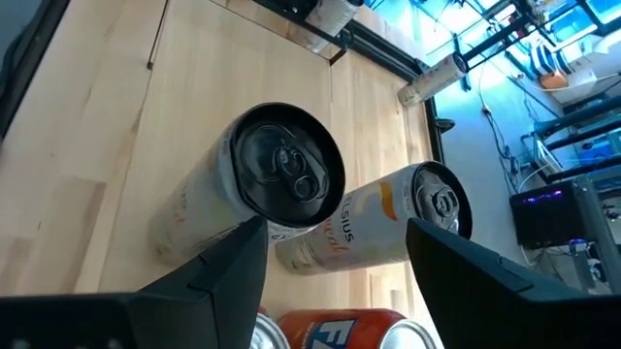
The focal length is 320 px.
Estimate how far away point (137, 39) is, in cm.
42.7
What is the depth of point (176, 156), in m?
0.259
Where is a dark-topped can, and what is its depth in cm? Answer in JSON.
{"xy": [268, 174], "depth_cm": 12.1}
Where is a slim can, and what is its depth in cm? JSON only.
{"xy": [356, 240], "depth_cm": 20.3}
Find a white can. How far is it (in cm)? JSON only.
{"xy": [326, 23], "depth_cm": 52.7}
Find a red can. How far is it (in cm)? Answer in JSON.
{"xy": [356, 329], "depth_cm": 18.3}
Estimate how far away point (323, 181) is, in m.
0.136
